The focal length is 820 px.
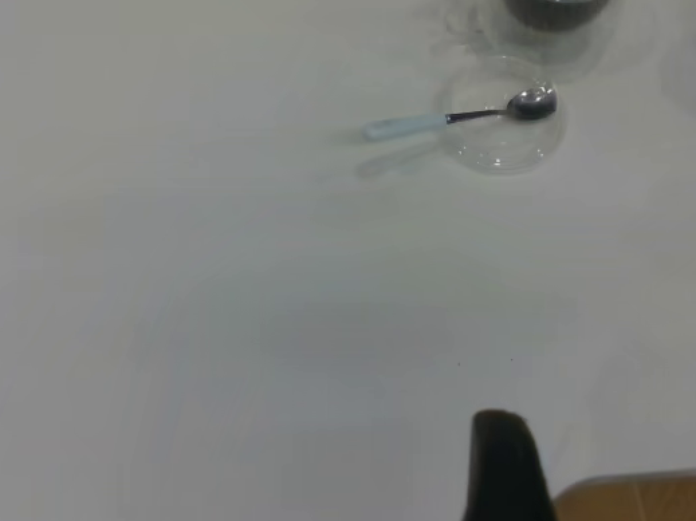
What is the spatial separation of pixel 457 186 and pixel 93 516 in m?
0.295

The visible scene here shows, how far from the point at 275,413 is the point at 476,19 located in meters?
0.321

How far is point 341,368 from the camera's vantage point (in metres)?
0.485

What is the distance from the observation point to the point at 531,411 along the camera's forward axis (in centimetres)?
47.0

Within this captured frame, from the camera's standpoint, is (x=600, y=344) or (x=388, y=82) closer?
(x=600, y=344)

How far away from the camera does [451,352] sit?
0.487 metres

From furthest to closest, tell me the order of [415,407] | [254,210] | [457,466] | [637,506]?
[637,506], [254,210], [415,407], [457,466]

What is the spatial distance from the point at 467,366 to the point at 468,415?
0.102 feet

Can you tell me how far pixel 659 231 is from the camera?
1.700ft

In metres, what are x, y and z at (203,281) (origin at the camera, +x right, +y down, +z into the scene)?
(-0.090, 0.013, 0.512)

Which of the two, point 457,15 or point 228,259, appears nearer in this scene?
point 228,259

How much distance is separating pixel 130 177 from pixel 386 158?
0.169 m

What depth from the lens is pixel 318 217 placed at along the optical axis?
1.739ft

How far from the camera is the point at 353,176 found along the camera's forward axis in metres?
0.543

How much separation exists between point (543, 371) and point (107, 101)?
344 mm

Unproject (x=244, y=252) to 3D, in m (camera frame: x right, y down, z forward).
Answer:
(-0.065, -0.005, 0.521)

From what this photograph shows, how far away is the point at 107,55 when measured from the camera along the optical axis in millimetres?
593

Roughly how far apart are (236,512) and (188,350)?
10.1 cm

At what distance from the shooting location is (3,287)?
51.5 cm

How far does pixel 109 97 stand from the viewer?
577 mm

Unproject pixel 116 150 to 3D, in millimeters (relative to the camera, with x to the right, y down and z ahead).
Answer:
(-154, -73, 557)

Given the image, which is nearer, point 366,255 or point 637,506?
point 366,255

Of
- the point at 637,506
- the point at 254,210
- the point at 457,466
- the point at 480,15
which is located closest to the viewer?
the point at 457,466
